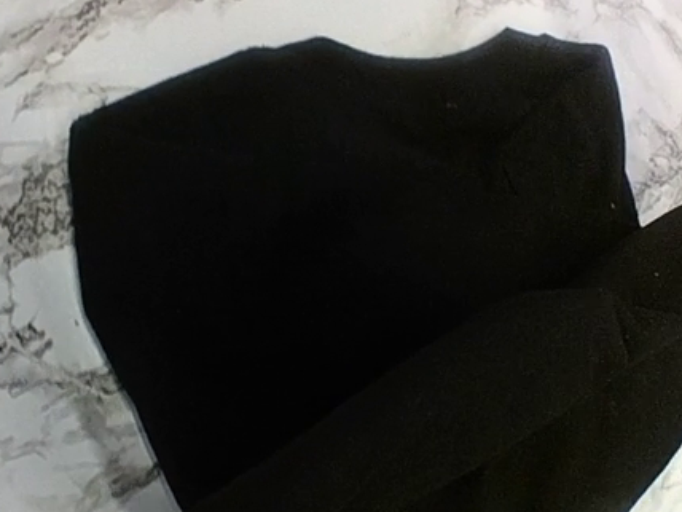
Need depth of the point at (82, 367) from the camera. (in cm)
Approx. 16.0 cm.
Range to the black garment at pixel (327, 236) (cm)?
Approx. 19.2 cm.
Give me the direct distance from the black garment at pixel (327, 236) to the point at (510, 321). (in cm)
Approx. 7.2 cm.
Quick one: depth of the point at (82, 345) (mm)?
Approx. 161 mm.
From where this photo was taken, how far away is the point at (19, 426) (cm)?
Approx. 14.8 cm.
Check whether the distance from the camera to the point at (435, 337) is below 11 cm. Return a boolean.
False
